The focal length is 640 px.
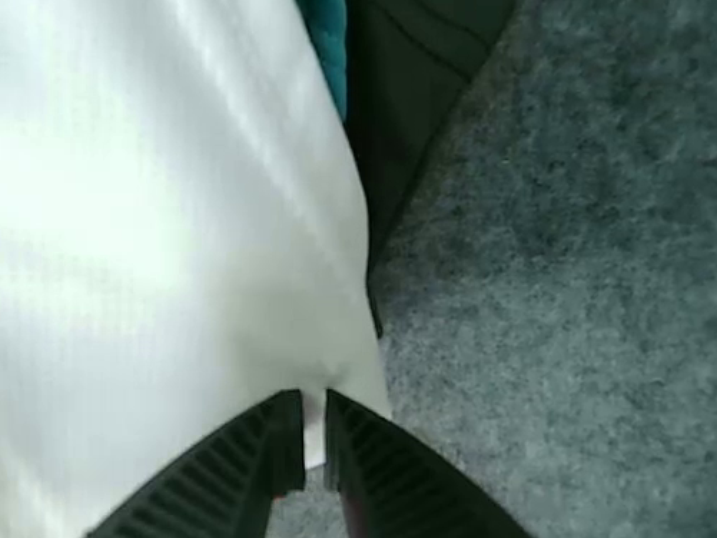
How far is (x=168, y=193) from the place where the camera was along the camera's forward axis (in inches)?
4.12

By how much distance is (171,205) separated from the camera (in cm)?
10.6

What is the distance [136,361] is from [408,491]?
0.175ft

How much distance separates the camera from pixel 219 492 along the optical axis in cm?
9.6

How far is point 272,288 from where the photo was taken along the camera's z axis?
118mm

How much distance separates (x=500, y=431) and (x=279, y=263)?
0.079 metres

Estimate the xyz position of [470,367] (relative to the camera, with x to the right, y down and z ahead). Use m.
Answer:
(0.027, 0.024, 0.158)

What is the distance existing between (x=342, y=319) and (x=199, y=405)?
32mm

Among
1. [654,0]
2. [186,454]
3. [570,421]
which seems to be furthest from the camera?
[570,421]

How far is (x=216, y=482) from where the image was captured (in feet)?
0.321

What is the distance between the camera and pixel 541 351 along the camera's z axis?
0.515ft

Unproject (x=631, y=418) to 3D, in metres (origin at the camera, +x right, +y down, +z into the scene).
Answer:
(0.067, 0.037, 0.160)

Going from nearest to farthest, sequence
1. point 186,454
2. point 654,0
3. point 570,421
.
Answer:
point 186,454 < point 654,0 < point 570,421

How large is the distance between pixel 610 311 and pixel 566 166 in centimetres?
3.6

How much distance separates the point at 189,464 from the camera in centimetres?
10.2

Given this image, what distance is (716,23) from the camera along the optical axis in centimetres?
13.8

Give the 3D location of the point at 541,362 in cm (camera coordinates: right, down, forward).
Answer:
(4.4, 2.3, 15.8)

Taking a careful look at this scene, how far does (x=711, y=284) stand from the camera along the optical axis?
15.2cm

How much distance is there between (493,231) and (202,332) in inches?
2.81

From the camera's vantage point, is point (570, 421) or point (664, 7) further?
point (570, 421)

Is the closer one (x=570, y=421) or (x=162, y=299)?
(x=162, y=299)

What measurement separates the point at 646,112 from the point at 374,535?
4.21 inches
